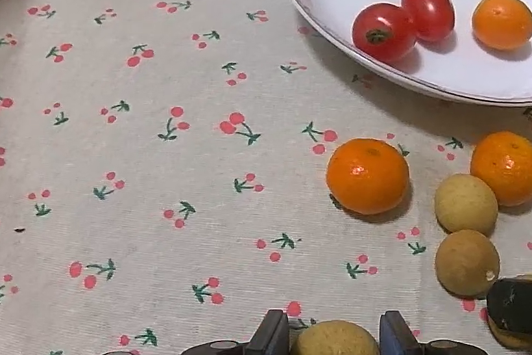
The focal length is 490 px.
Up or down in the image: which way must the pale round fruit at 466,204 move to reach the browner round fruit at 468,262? Down.
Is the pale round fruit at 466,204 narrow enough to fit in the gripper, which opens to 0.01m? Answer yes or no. No.
